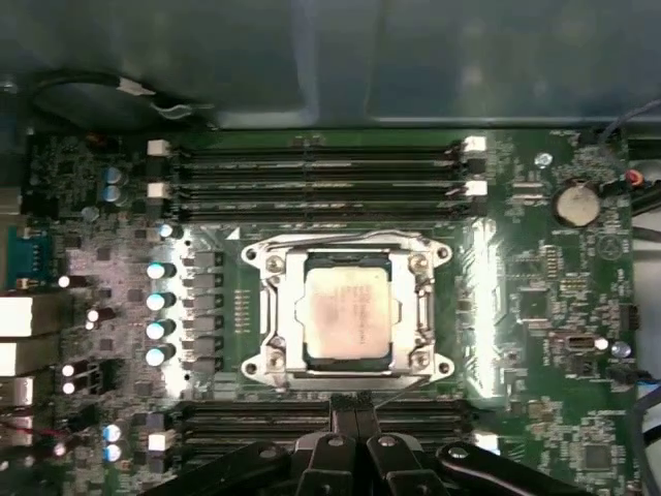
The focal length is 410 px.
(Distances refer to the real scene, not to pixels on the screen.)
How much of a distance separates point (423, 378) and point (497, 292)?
55mm

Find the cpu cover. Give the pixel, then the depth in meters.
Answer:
(350, 245), 0.200 meters

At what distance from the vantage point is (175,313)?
20.1 cm

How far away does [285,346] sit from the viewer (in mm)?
197

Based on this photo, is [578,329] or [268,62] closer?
[268,62]

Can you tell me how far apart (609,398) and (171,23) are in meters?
0.246

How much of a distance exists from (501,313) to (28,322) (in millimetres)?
215

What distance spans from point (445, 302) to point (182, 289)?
130 millimetres

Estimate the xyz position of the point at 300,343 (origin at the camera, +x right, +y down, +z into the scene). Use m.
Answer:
(-0.013, 0.043, 0.194)

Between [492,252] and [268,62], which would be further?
[492,252]

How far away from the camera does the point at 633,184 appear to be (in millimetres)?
185

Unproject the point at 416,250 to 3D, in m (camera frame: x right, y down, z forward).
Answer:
(0.043, -0.001, 0.199)

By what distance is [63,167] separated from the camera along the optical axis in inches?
8.10

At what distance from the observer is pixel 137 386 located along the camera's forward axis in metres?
0.200

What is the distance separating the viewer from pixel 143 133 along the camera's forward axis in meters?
0.206

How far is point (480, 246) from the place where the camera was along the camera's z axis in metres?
0.202

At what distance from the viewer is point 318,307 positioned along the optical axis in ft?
0.637
